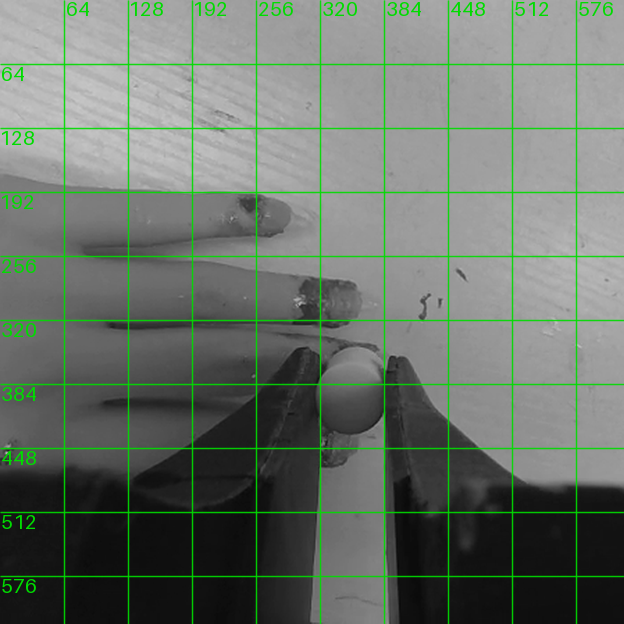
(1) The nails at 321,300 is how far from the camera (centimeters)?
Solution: Its depth is about 16.6 cm.
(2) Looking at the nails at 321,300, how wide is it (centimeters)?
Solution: Roughly 1.3 cm.
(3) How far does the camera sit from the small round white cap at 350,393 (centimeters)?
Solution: That's 12.7 cm.
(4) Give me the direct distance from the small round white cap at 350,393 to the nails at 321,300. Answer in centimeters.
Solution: roughly 4.5 cm
